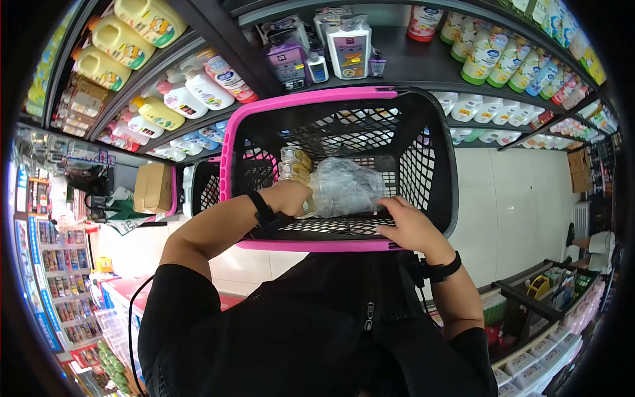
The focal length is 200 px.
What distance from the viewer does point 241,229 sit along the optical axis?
0.339 metres

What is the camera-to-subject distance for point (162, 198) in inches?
37.25

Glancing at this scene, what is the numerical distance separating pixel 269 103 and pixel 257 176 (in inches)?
10.66

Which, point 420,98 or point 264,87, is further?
point 264,87

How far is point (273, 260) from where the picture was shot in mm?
1373

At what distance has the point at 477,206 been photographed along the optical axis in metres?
1.180

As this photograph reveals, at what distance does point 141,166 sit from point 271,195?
116.2 cm

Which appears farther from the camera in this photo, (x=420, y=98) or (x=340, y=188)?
(x=340, y=188)

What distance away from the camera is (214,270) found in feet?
4.613

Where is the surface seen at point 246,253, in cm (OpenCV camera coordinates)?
(-52.9, 42.8, 138.6)

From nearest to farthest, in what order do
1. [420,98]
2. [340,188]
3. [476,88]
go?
1. [420,98]
2. [476,88]
3. [340,188]

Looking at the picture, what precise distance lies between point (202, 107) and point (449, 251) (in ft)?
2.587

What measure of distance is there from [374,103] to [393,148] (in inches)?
11.20

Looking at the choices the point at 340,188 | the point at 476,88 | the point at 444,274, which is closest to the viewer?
the point at 444,274

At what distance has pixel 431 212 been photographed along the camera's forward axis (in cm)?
47.7

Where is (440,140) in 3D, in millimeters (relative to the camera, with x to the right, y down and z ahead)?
(287, -128, 405)

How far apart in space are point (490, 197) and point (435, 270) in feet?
4.434

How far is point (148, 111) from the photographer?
18.74 inches

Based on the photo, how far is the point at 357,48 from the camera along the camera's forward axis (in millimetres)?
397

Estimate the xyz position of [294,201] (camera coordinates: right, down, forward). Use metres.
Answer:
(-0.051, 0.013, 0.445)

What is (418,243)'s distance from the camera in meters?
0.331

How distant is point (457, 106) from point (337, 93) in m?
0.615
